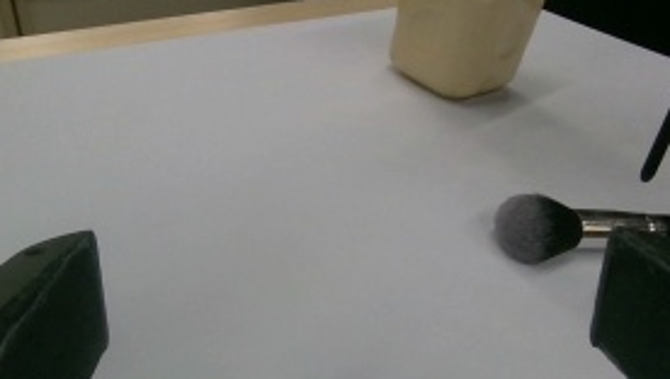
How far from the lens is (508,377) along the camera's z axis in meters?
0.208

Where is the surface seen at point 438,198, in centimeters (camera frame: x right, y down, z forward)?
(5.7, 0.5, 29.9)

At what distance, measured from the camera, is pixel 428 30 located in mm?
381

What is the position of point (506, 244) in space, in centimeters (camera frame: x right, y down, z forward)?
(8.3, 2.7, 26.4)

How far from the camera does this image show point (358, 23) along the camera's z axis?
504mm

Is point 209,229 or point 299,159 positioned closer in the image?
point 209,229

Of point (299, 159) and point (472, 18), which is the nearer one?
point (299, 159)

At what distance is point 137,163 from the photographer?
280 millimetres

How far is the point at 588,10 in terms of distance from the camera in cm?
94.7

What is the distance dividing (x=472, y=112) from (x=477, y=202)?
11.0 cm

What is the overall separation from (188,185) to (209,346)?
101 mm

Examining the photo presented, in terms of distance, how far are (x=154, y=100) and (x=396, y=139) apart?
0.517 ft

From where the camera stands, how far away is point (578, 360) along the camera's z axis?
0.220m

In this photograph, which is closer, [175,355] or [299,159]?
[175,355]

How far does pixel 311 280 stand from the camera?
23.3cm

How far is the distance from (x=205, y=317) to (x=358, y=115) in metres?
0.195

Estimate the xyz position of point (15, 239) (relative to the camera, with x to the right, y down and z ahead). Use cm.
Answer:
(-14.2, 2.2, 22.3)

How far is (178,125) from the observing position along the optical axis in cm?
31.7

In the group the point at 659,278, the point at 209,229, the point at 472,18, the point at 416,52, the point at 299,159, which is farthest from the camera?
the point at 416,52

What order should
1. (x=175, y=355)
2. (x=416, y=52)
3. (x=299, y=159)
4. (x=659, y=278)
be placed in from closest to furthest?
(x=659, y=278), (x=175, y=355), (x=299, y=159), (x=416, y=52)

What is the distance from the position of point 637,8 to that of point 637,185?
0.677m

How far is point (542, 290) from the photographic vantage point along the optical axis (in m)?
0.251

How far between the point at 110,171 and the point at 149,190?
26 millimetres
